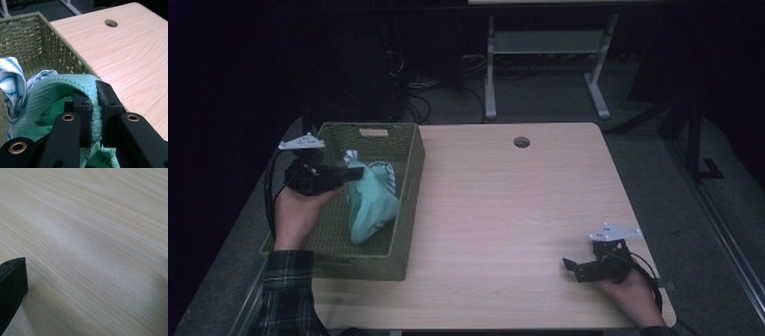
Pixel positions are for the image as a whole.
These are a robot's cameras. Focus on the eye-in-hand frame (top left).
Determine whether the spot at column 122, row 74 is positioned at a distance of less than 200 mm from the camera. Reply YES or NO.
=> NO.
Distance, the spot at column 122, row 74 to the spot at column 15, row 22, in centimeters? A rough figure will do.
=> Around 27 cm.
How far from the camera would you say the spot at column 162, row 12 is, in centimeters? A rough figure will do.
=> Around 129 cm.
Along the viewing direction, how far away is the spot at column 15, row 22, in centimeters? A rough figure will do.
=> Around 27 cm.
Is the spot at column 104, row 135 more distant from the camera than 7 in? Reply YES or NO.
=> NO.
